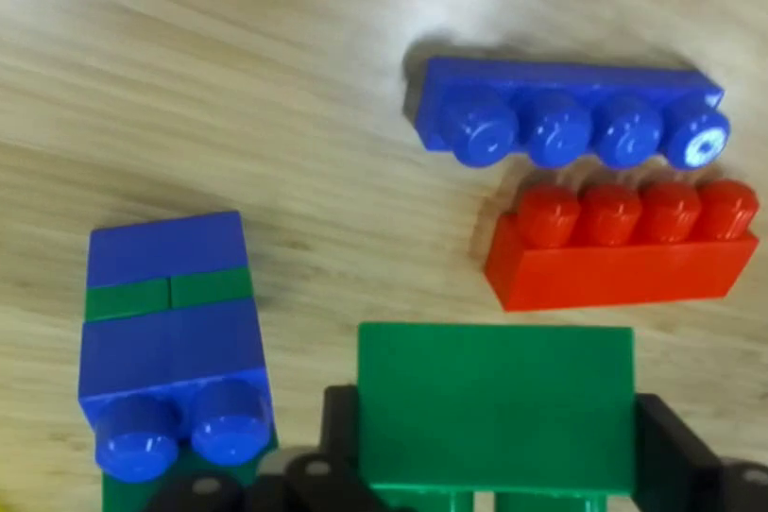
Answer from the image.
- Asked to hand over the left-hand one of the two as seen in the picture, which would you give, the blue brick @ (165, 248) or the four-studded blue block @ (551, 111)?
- The blue brick
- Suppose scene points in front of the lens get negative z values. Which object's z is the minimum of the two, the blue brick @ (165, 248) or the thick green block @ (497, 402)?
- The blue brick
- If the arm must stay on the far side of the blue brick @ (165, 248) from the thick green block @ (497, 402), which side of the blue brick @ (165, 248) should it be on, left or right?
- Left
